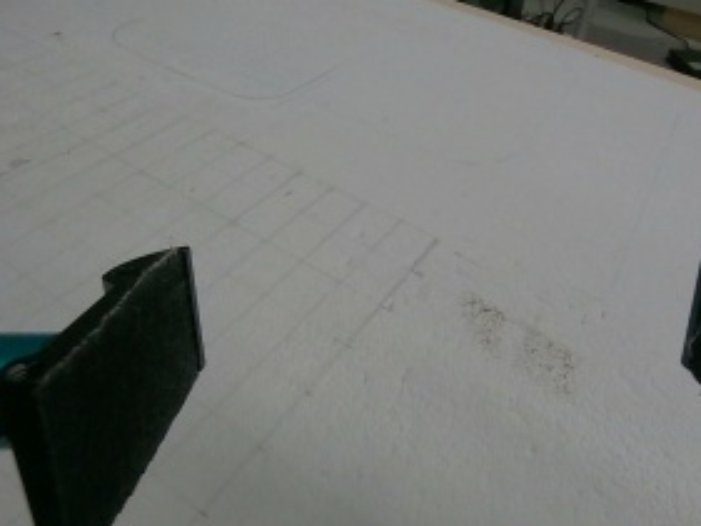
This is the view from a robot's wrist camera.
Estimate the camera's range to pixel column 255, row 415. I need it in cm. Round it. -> 18 cm
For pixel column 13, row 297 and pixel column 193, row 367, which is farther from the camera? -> pixel column 13, row 297
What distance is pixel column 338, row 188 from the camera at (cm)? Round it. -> 26 cm
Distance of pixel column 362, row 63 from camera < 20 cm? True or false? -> false
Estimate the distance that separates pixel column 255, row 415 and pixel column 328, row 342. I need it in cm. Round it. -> 4 cm
